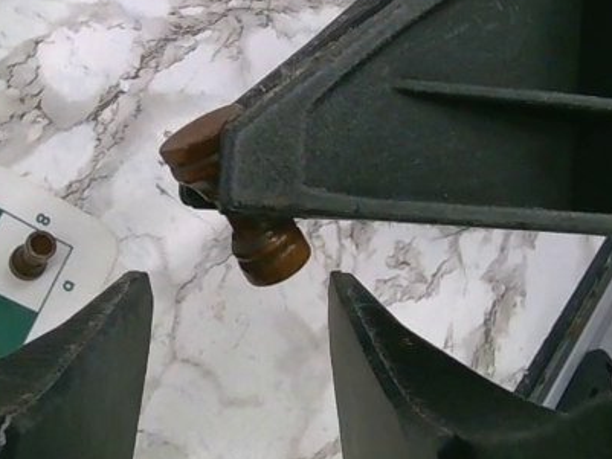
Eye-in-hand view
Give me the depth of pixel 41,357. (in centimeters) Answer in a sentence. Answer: Pixel 41,357 sits about 9.4 centimeters away.
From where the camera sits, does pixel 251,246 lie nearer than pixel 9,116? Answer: Yep
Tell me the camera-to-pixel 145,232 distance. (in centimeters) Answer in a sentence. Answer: That's 35.0 centimeters.
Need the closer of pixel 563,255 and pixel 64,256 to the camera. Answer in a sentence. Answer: That would be pixel 64,256.
